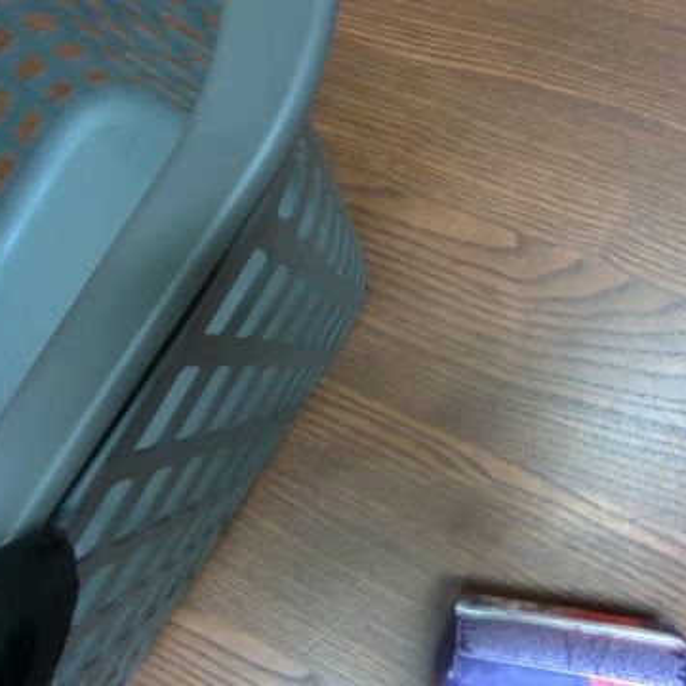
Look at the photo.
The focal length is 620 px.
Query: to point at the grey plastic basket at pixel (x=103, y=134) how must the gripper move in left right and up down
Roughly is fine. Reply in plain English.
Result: You'd go 184 millimetres to the left and 19 millimetres up.
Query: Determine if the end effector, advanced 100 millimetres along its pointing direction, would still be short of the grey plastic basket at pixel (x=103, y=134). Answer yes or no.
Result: Yes.
